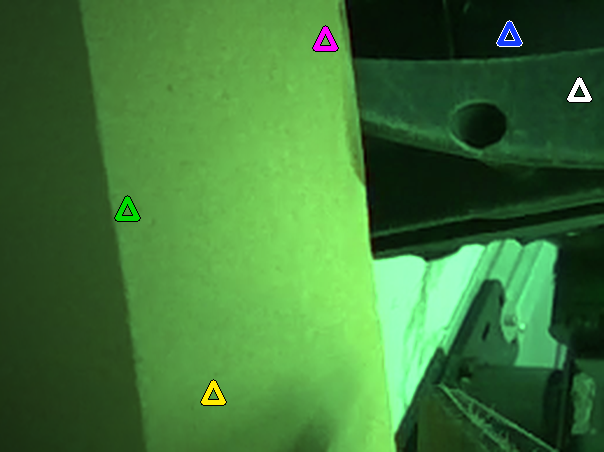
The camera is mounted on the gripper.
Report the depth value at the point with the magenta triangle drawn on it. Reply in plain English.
That's 158 millimeters.
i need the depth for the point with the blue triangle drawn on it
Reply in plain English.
204 millimeters or so.
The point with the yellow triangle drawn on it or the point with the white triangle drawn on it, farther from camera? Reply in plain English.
The point with the white triangle drawn on it, it's more distant.
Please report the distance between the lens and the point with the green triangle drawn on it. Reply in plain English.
It's about 119 millimeters away.
